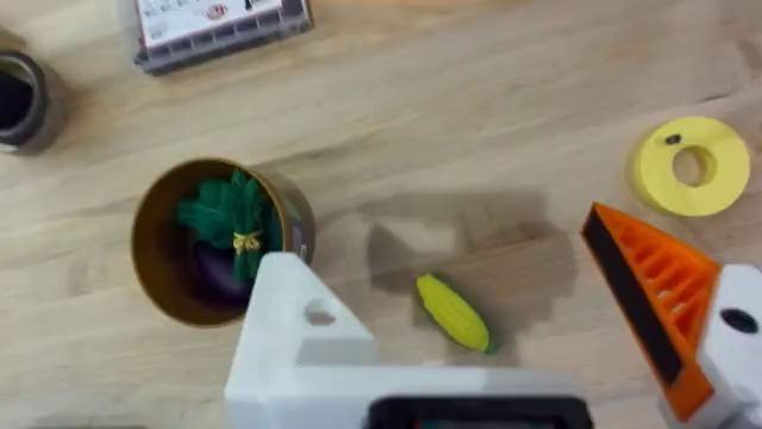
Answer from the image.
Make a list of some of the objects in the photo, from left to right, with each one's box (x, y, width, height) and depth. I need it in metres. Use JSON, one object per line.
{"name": "black tape roll", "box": [0, 50, 51, 100], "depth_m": 0.478}
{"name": "brown cup", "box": [0, 50, 65, 105], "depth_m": 0.477}
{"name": "clear plastic box", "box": [124, 0, 188, 75], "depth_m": 0.462}
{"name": "brown cup", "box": [131, 158, 185, 170], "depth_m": 0.403}
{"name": "yellow toy corn", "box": [417, 273, 79, 81], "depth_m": 0.390}
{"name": "yellow tape roll", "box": [632, 117, 118, 100], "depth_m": 0.395}

